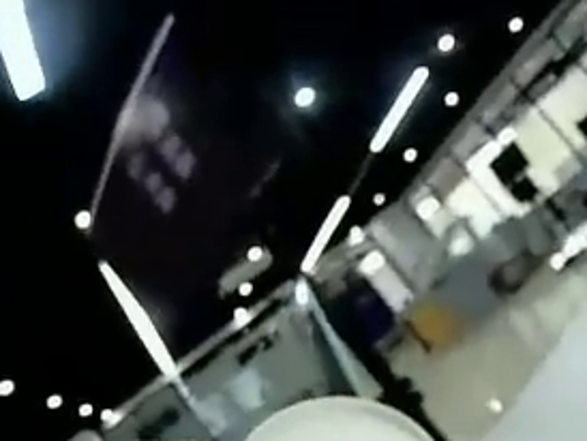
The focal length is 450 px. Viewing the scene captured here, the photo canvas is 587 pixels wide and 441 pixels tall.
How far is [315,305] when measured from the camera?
671 mm

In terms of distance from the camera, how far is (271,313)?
19.862 feet

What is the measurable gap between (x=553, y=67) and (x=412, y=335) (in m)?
3.78

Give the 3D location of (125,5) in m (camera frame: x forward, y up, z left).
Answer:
(2.148, 1.195, 0.904)

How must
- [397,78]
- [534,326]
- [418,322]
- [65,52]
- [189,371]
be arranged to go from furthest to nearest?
[189,371] > [418,322] > [397,78] > [534,326] > [65,52]

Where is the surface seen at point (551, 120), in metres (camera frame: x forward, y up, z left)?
(4.642, 1.302, -2.934)

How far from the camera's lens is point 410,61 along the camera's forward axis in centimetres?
439.0

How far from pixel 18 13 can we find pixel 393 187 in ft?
16.23

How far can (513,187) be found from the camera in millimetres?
4599

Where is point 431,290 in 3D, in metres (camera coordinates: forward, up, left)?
(5.157, -0.796, -1.630)

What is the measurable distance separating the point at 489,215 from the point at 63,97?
4533mm

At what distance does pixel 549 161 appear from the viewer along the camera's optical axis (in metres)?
4.64

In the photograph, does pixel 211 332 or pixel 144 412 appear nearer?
pixel 144 412

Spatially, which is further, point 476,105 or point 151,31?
point 476,105

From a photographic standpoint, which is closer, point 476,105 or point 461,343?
point 461,343

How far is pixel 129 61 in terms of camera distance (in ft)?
8.11

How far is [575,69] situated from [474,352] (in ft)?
11.62

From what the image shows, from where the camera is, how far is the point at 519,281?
463.9cm

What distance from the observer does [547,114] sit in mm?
4700

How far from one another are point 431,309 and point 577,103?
120.33 inches

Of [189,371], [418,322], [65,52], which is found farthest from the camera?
[189,371]

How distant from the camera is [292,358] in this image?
5821mm

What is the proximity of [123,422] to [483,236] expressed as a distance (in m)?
5.04
